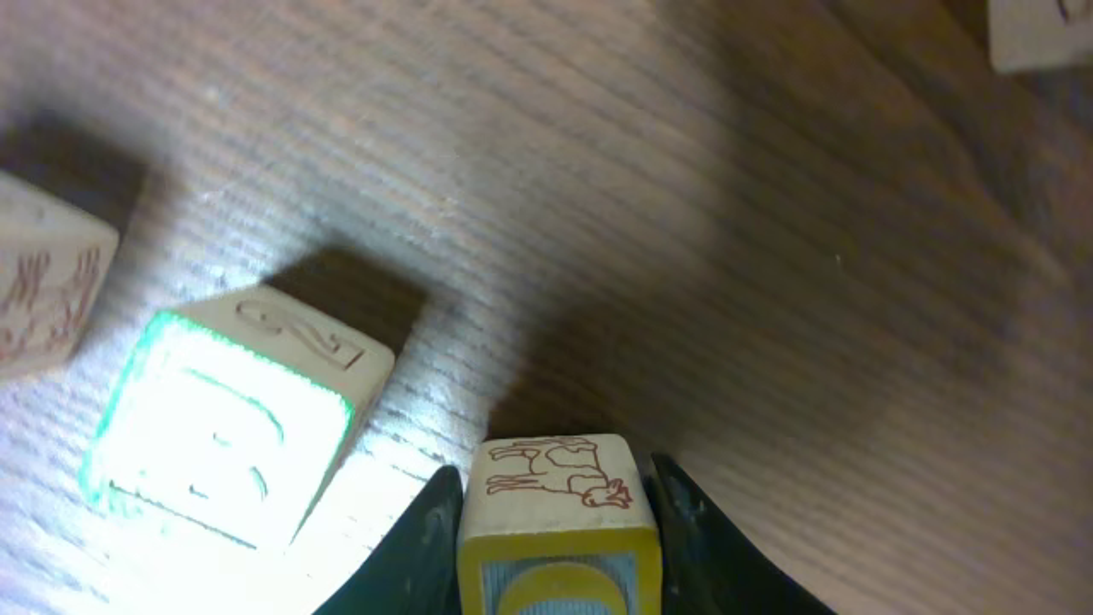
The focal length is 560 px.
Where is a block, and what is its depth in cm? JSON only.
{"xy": [559, 538], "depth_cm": 8.0}
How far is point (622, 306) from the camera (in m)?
0.108
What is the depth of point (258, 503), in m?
0.078
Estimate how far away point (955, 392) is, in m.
0.115
